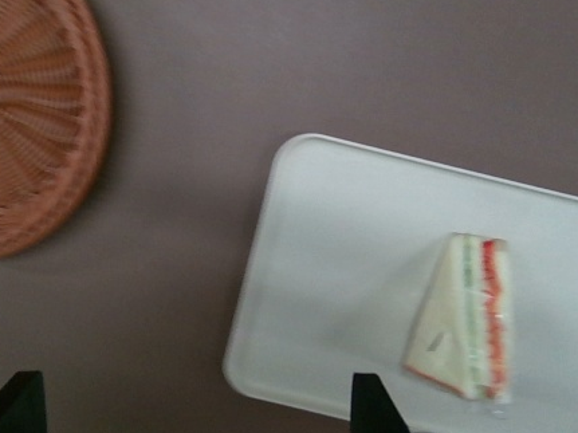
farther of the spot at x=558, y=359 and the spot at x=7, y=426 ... The spot at x=558, y=359
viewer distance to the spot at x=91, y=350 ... 51.1 cm
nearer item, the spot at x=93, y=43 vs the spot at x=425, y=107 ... The spot at x=93, y=43
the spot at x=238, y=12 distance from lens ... 44.1 cm
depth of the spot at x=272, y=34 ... 44.6 cm
